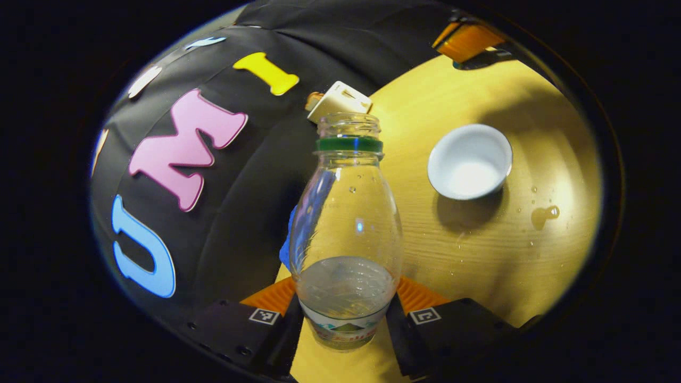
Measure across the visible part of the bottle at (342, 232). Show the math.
True size: about 5.2 cm
Opposite edges: (291, 232), (401, 232)
Apparent size = 401 - 291 = 110 px
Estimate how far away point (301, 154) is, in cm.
55.3
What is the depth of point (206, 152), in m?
0.357
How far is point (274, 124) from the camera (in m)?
0.498
